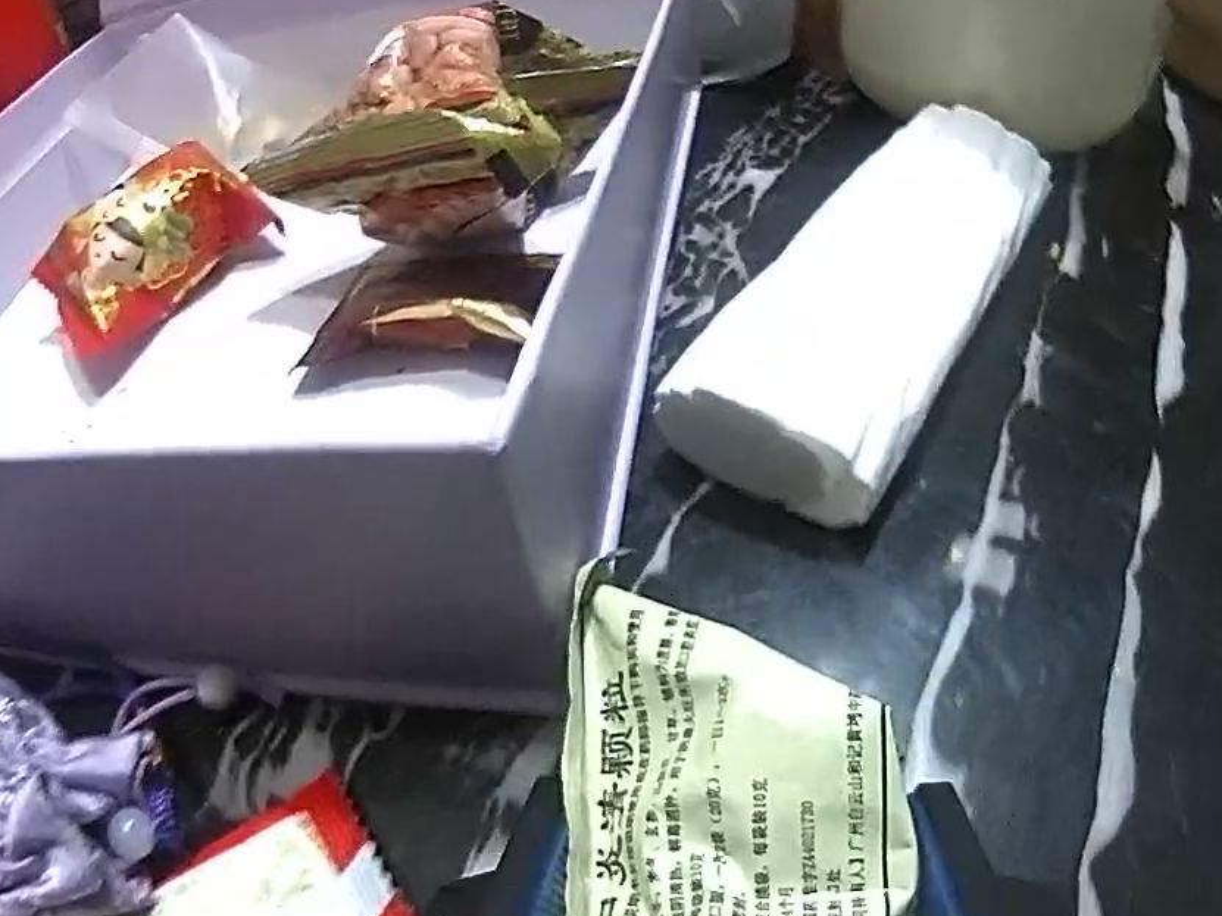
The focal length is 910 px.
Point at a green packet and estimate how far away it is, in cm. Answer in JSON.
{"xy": [744, 837], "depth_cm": 10.6}
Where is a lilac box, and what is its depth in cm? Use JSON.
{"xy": [409, 525], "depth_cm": 10.4}
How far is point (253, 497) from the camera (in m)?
0.101
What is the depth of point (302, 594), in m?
0.116
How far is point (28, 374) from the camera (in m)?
0.190
